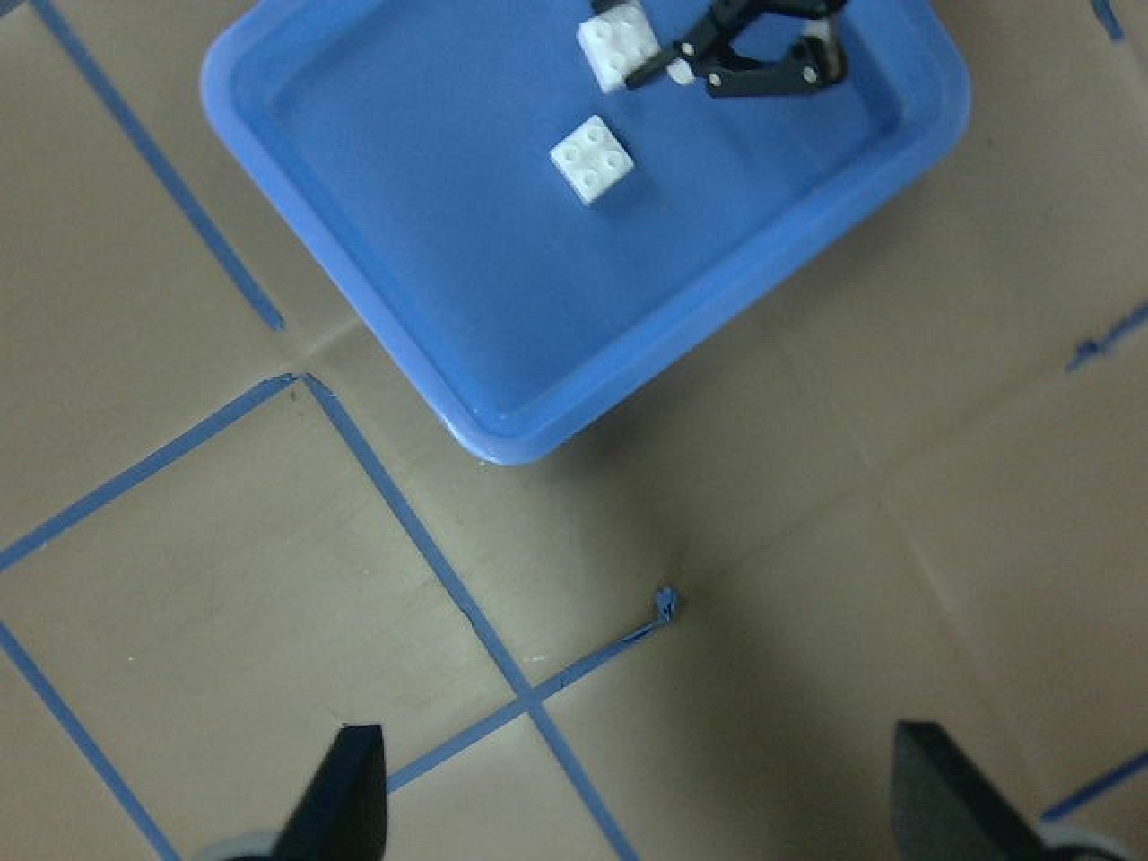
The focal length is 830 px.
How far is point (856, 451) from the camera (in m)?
0.492
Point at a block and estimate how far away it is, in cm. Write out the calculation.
Location: (592, 160)
Edges: (571, 132), (611, 185)
Size in pixels = sqrt((611 - 571)^2 + (185 - 132)^2) = 66 px
Physical size ≈ 3.5 cm
Distance from the camera = focal length * physical size / size in pixels = 830 * 3.5 / 66 = 44.0 cm
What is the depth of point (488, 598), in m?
0.495
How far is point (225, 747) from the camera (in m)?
0.498
